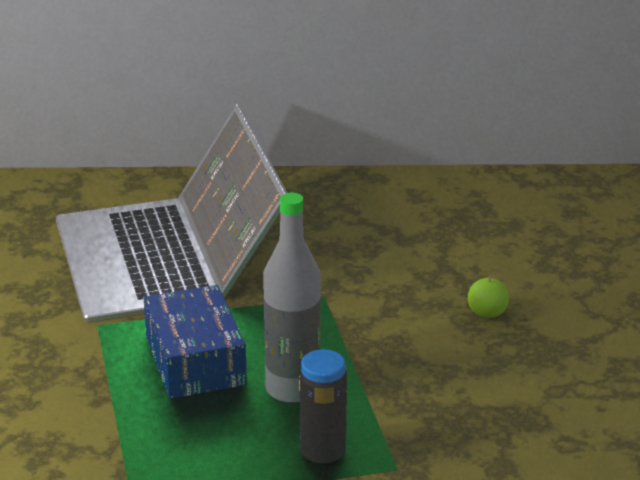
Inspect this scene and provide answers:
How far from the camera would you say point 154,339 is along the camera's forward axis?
221.2 cm

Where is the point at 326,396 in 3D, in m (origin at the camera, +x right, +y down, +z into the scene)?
(0.008, 0.197, 1.981)

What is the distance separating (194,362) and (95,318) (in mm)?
243

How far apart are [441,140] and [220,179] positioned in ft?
1.414

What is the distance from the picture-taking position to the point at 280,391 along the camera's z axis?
2151 mm

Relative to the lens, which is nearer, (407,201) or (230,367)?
(230,367)

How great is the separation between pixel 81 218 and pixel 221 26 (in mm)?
392

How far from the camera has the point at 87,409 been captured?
214.2cm

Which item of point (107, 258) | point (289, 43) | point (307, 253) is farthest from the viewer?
point (289, 43)

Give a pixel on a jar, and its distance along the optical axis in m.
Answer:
[323, 406], 1.989 m

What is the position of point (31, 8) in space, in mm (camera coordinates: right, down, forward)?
(-472, -379, 2571)

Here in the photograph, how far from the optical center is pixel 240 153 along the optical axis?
247.6cm

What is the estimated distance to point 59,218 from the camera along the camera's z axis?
2554mm

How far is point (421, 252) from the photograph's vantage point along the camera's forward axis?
8.172 feet

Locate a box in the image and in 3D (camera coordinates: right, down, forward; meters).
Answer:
(195, 341), at (-0.171, 0.139, 2.157)

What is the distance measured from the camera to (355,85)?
265.5 cm

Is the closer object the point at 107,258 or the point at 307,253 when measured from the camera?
the point at 307,253

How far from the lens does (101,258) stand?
245.0 centimetres

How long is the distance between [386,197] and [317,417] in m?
0.716
